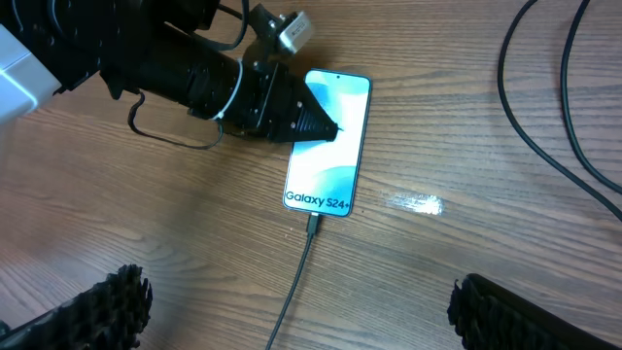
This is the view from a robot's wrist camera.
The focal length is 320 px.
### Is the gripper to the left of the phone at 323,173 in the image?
yep

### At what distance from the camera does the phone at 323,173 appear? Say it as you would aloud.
thirty-six centimetres

